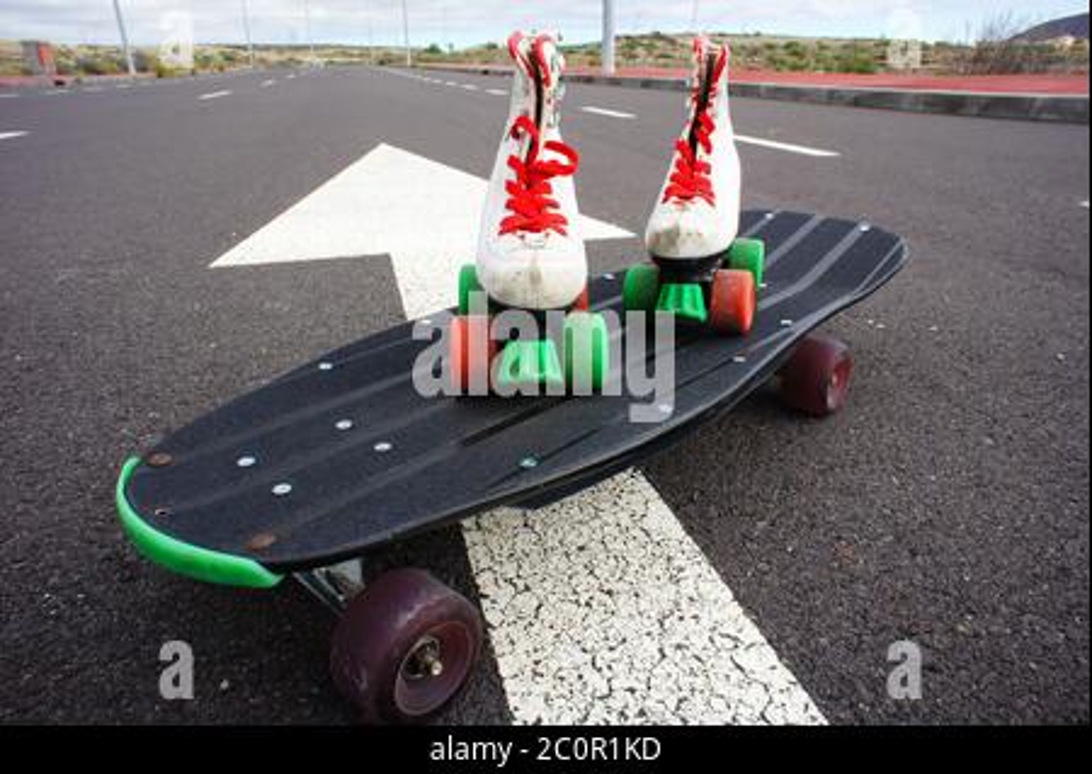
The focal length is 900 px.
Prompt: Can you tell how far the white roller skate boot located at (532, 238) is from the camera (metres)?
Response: The depth is 0.570 metres.

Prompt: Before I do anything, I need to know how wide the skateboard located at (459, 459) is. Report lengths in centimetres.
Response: Around 20.0 centimetres across.

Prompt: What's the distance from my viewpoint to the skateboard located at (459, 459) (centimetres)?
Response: Somewhere near 53.6 centimetres.

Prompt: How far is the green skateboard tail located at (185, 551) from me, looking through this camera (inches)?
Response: Approximately 18.4 inches.

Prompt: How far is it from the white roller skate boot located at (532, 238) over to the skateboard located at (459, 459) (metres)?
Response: Best guess: 0.147 metres.

